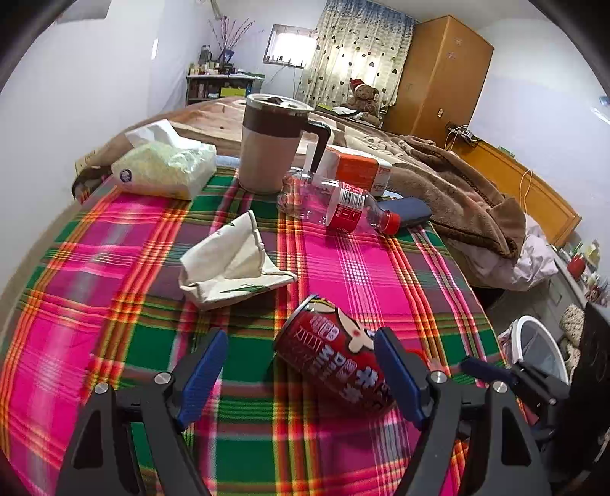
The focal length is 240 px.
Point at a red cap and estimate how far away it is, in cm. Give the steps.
Pixel: (390, 223)
Endpoints: (389, 235), (394, 212)
Size in pixels = sqrt((394 - 389)^2 + (235 - 212)^2) = 24 px
Real size: about 3.0 cm
Depth = focal length * real size / size in pixels = 240 * 3.0 / 24 = 30.0 cm
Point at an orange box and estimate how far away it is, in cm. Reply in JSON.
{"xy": [358, 168], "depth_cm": 33.0}
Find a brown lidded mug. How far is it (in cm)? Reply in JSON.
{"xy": [271, 144], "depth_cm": 26.1}
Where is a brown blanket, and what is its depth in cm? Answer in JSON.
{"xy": [457, 191], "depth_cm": 65.6}
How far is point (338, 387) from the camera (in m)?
0.124
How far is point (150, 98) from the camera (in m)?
1.143
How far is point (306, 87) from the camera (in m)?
1.947
